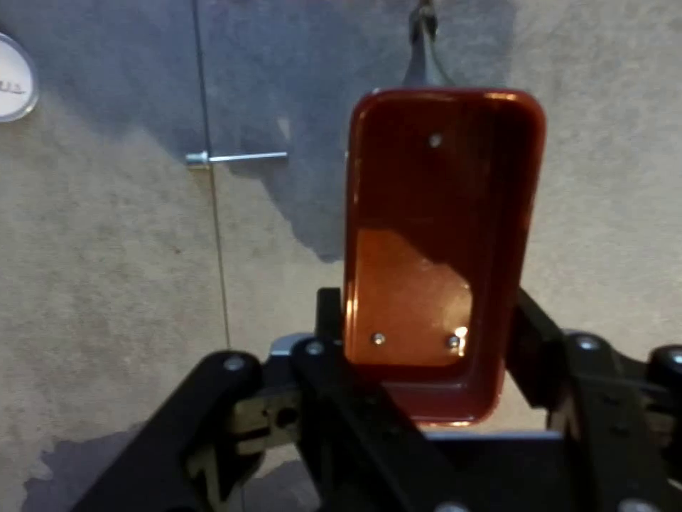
Prompt: distance from camera to point (388, 454) (inches)? Round it. Just the number.
Response: 3

Prompt: How much further from the lens than point (571, 407) is point (120, 326) (inches)? Round it. Just the number.
Response: 5

Prompt: checking depth order, point (568, 338) or point (187, 198) nearer the camera?
Response: point (568, 338)

Prompt: Find the distance between the red cart seen at (443, 229) and the camera. Report lengths in inches. Round it. Just the number.
Response: 6

Prompt: I'd like the distance from the camera to point (422, 116). Report lengths in inches. Round it. Just the number.
Response: 5

